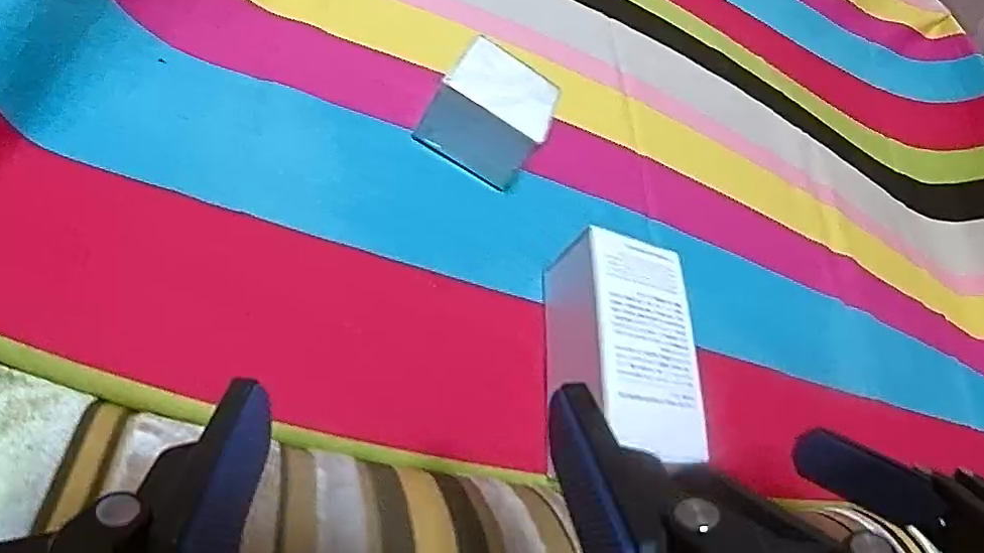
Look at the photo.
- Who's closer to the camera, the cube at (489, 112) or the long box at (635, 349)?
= long box
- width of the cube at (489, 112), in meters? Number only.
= 0.043
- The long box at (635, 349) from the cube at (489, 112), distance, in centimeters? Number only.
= 10.2
